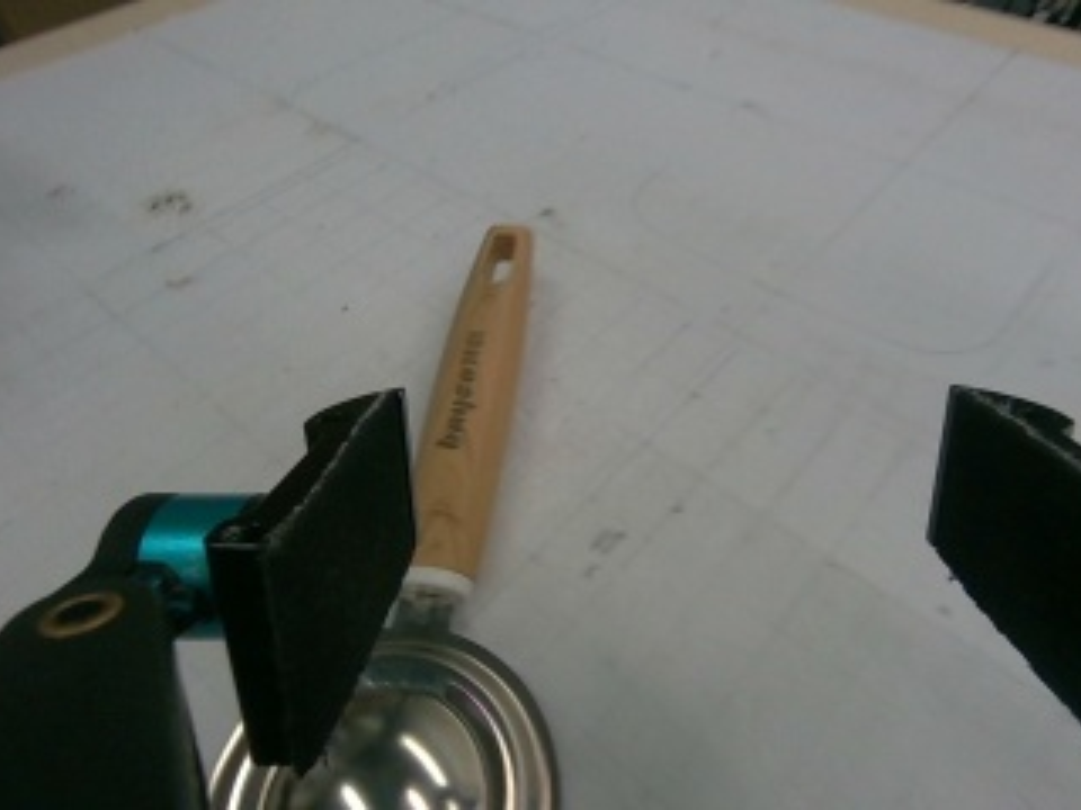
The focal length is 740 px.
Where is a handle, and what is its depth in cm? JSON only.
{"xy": [474, 383], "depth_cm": 19.8}
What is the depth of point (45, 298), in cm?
26.1
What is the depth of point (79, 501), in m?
0.20
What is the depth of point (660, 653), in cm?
17.1
